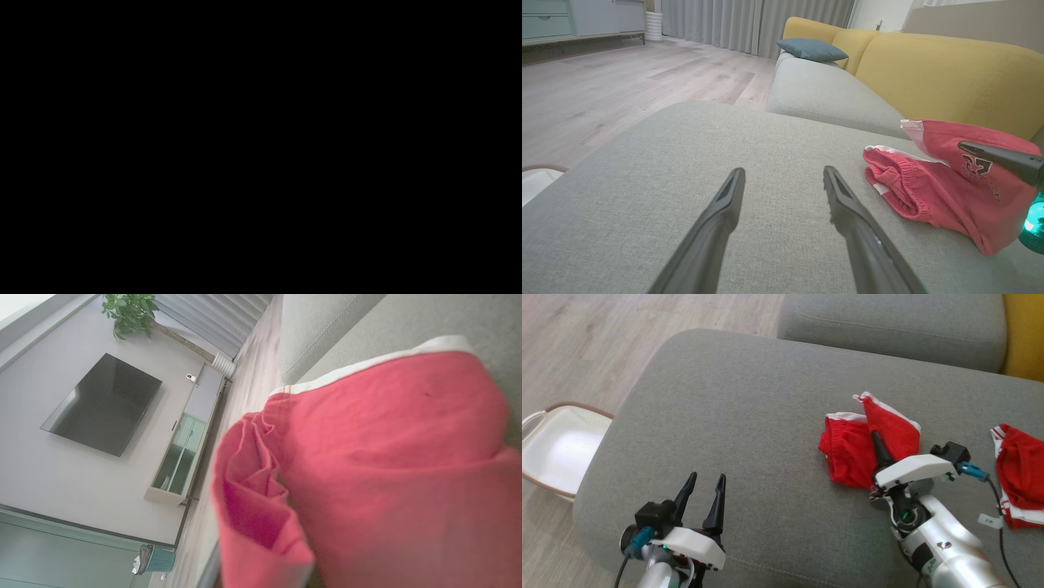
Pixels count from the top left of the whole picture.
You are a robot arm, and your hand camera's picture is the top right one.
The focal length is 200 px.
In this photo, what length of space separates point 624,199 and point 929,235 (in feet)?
1.19

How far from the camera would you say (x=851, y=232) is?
0.07 meters

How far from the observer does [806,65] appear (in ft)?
4.09

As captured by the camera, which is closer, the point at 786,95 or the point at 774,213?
the point at 774,213

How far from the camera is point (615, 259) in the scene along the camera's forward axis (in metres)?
0.17

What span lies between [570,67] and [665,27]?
2472mm

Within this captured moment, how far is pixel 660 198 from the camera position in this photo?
220mm

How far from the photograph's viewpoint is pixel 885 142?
448 mm

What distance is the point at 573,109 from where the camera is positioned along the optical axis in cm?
96.8

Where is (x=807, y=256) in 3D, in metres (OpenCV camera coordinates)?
(0.025, 0.101, 0.199)

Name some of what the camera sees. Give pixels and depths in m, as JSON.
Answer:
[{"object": "garment", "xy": [913, 192], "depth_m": 0.245}, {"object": "yellow backrest", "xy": [929, 66], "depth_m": 0.789}]

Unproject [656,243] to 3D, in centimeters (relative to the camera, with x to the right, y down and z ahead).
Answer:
(-11.9, 8.2, 18.3)

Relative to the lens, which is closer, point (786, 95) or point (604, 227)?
point (604, 227)

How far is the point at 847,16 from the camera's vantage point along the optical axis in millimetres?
3204

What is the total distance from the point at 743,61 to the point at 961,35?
7.831 feet

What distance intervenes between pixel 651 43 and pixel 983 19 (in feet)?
11.10

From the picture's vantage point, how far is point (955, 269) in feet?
0.70
